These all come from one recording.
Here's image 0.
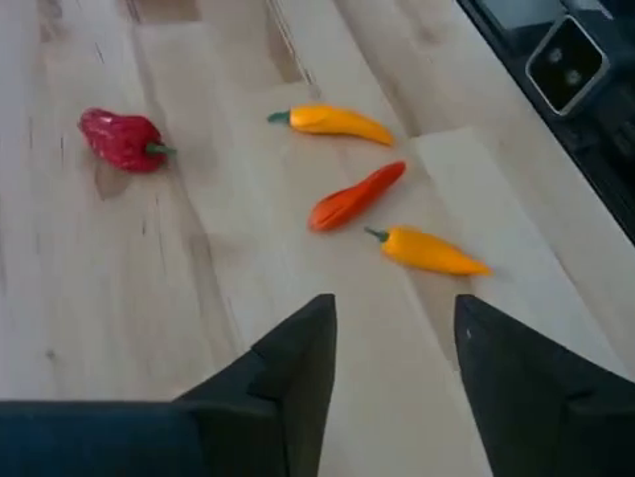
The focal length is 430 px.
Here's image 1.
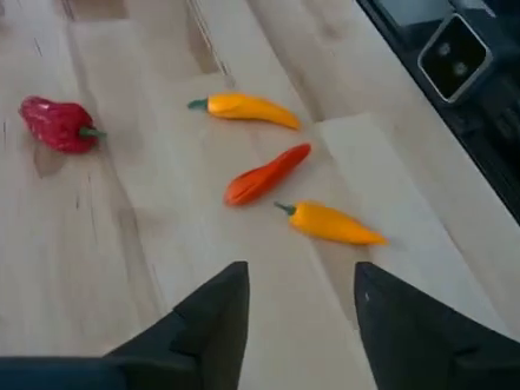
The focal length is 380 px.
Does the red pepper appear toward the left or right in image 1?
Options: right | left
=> left
